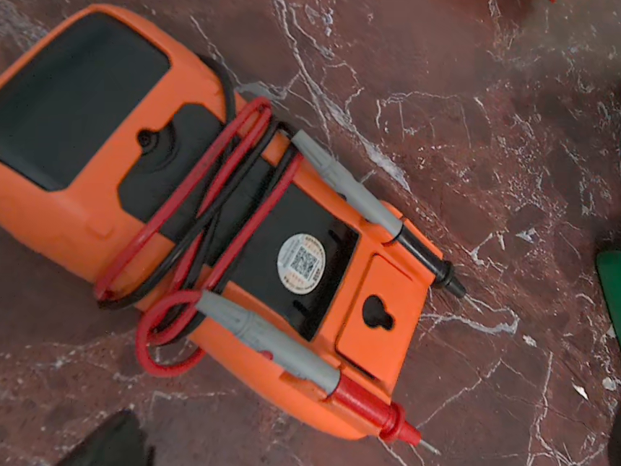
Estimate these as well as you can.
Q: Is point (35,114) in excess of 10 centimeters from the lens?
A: Yep
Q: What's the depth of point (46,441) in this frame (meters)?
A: 0.189 meters
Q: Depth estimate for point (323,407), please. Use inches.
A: 7.4 inches
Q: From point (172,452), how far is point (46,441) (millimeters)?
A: 42 millimeters
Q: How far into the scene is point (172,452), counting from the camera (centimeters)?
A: 20.4 centimeters
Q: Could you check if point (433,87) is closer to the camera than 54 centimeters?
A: Yep
